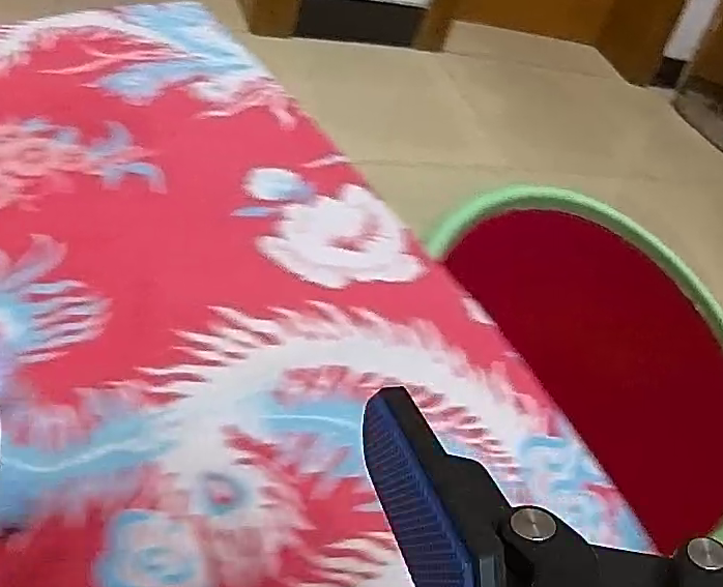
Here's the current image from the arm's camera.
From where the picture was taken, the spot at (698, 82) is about 209.8 centimeters away.
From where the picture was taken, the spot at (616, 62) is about 204.5 centimeters away.
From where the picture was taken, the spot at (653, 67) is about 197.5 centimeters away.
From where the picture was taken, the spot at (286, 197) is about 29.2 centimeters away.
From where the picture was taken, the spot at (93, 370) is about 20.7 centimeters away.
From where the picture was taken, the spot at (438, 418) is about 24.0 centimeters away.
